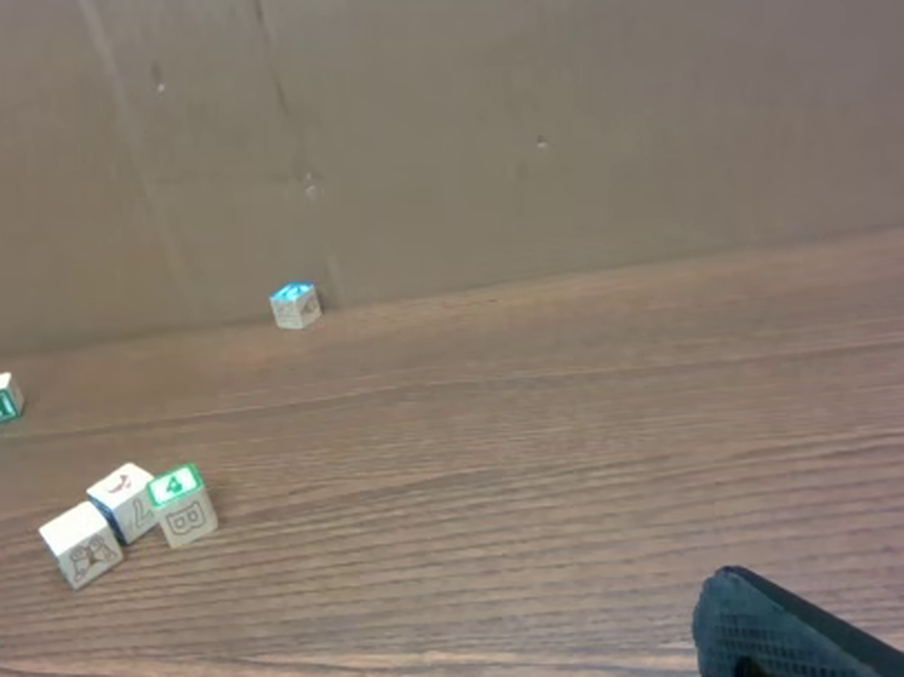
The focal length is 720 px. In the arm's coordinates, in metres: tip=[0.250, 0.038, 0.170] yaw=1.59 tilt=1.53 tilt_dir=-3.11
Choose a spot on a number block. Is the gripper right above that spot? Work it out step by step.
Number block: at (178, 496)
Spot straight below the gripper: below the image
Offset right in the image ≈ -0.137 m
Offset up in the image ≈ 0.243 m
Image right, in the arm's axes = (cos(yaw), sin(yaw)) = (cos(1.59), sin(1.59)) = (-0.019, 1.000)
Image up, in the arm's axes = (-sin(yaw), cos(yaw)) = (-1.000, -0.019)
Move = offset right × image right + offset up × image up = -0.137 × (-0.019, 1.000) + 0.243 × (-1.000, -0.019) = (-0.240, -0.142) m
New position = tip + move = (0.250, 0.038) + (-0.240, -0.142) = (0.010, -0.104) m
Length of the move = √((-0.240)² + (-0.142)²) = 0.279 m
Lined up (within 0.02 m)? 0.279 ≥ 0.02, so no
